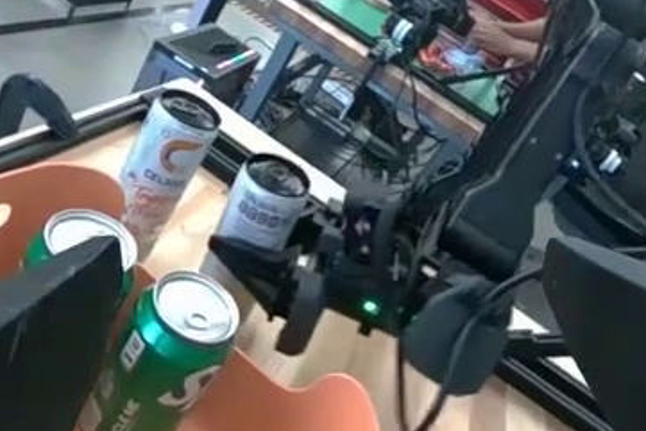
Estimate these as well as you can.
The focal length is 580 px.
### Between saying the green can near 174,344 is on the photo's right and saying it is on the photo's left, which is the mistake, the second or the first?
the first

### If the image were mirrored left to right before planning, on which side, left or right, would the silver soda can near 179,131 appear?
right

